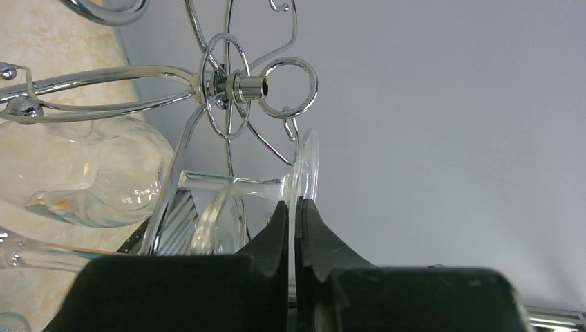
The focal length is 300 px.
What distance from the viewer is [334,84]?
0.524 m

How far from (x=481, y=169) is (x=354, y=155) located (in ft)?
0.767

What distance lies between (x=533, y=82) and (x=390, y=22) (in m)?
0.242

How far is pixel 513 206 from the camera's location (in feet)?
1.880

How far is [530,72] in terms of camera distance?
453mm

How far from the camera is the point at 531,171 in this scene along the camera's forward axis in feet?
1.741

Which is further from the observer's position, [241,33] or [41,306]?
[241,33]

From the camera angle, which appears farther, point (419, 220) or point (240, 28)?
point (419, 220)

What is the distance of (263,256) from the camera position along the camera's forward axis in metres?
0.078

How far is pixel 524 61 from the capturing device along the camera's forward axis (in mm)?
447

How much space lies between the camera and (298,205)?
133 mm

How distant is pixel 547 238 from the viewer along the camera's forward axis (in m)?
0.598

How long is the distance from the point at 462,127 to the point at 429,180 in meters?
0.118

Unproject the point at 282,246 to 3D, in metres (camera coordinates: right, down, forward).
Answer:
(-0.005, 0.023, 0.087)

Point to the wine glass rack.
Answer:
[242,87]

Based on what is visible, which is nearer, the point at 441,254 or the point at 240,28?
the point at 240,28

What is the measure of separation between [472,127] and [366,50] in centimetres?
22.6

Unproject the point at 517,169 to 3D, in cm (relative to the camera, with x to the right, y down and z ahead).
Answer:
(39.6, 0.5, 53.3)
